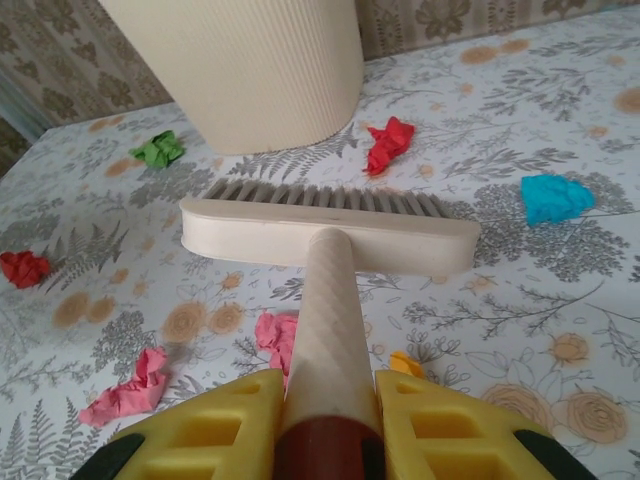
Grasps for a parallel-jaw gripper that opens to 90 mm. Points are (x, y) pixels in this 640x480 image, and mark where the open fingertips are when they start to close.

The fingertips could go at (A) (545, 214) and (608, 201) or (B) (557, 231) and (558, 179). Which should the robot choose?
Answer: B

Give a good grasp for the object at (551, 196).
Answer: [[538, 170], [570, 239]]

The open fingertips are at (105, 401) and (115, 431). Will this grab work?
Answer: Yes

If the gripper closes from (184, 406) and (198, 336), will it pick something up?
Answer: No

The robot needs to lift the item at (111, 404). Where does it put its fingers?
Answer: [[93, 434], [176, 347]]

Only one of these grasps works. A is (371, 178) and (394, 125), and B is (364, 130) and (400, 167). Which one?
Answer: A

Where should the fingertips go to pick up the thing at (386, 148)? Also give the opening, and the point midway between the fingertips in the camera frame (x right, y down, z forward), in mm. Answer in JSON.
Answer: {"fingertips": [[360, 157], [426, 139]], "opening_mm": 67, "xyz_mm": [70, -91, 391]}

